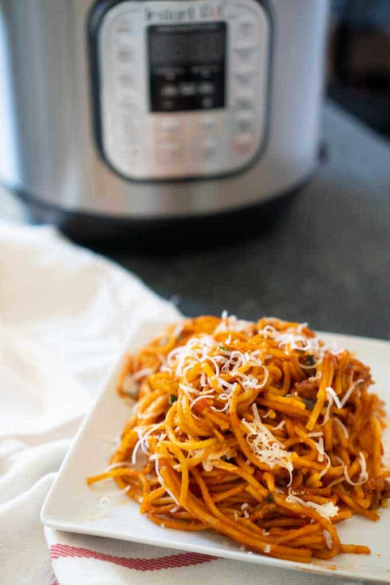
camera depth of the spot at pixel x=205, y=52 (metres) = 0.924
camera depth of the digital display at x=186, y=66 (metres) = 0.930
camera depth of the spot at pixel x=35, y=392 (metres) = 0.831
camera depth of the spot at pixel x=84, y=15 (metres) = 0.907
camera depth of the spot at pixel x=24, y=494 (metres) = 0.727
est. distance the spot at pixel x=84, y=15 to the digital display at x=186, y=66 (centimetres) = 9.4
